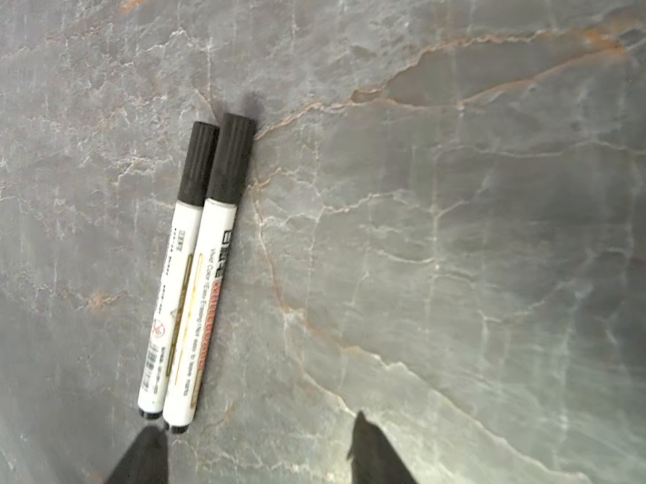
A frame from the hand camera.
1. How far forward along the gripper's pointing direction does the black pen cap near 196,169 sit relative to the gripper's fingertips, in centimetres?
12.0 cm
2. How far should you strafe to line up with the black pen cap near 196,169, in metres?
0.026 m to the left
